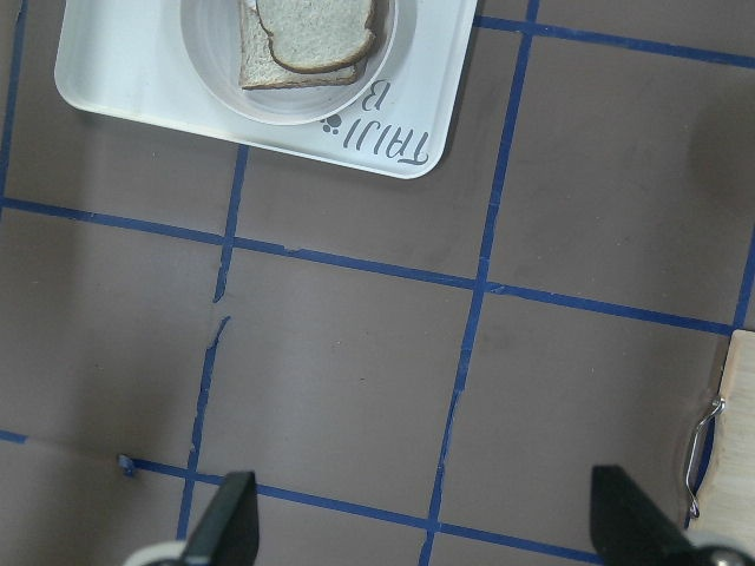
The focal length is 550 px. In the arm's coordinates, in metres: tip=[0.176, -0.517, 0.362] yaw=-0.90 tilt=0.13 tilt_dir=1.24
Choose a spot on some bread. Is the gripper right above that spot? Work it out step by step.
Bread: pixel (319, 35)
Spot straight below the gripper: (421, 342)
Gap right in the picture ≈ -0.082 m
Gap up in the picture ≈ 0.272 m
Picture right, in the arm's axes = (cos(yaw), sin(yaw)) = (cos(-0.90), sin(-0.90)) = (0.622, -0.783)
Picture up, in the arm's axes = (-sin(yaw), cos(yaw)) = (0.783, 0.622)
Move = gap right × picture right + gap up × picture up = -0.082 × (0.622, -0.783) + 0.272 × (0.783, 0.622) = (0.162, 0.233) m
New position = tip + move = (0.176, -0.517) + (0.162, 0.233) = (0.338, -0.284) m
Distance to move = √(0.162² + 0.233²) = 0.284 m
Lined up (within 0.02 m)? 0.284 ≥ 0.02, so no
